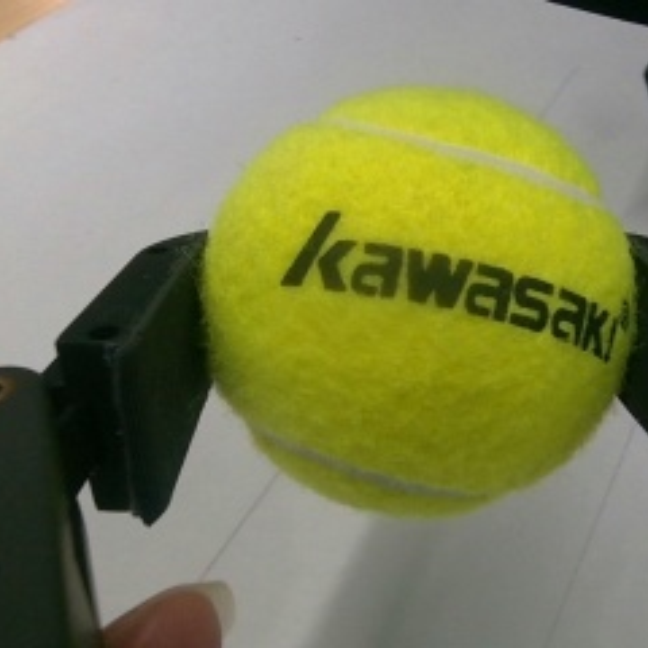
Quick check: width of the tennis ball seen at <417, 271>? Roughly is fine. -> 5 centimeters
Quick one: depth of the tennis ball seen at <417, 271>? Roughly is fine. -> 6 centimeters
